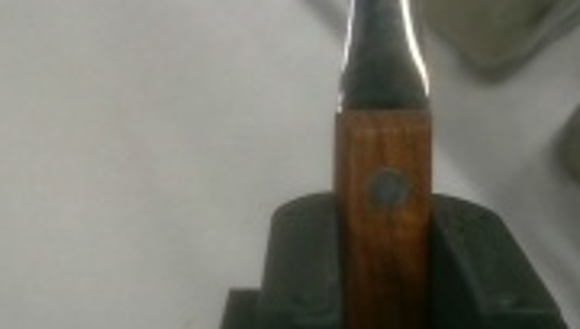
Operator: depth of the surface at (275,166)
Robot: about 209 mm
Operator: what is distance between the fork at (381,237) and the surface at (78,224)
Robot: about 140 mm
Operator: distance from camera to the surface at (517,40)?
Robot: about 193 mm
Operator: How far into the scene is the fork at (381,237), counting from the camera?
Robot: about 84 mm
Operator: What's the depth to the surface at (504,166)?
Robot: about 207 mm
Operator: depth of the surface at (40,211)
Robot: about 205 mm
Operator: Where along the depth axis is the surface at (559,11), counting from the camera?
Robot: about 192 mm
